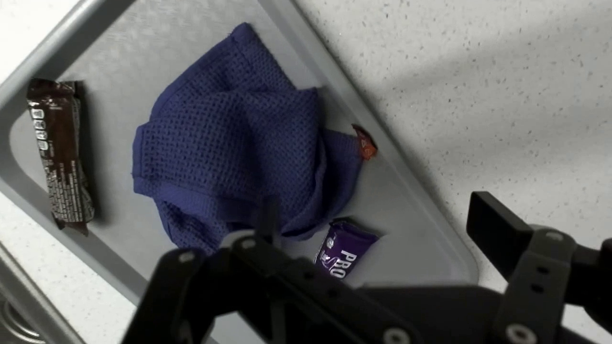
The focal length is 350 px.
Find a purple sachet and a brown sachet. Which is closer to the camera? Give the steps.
Purple sachet: at (345, 246), depth ≈ 31.7 cm
Brown sachet: at (58, 153), depth ≈ 28.3 cm
Depths: 28.3 < 31.7
Answer: brown sachet
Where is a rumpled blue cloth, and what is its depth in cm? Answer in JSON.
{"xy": [229, 144], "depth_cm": 25.5}
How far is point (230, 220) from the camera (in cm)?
26.5
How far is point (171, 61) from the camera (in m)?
0.279
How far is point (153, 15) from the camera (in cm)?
26.7
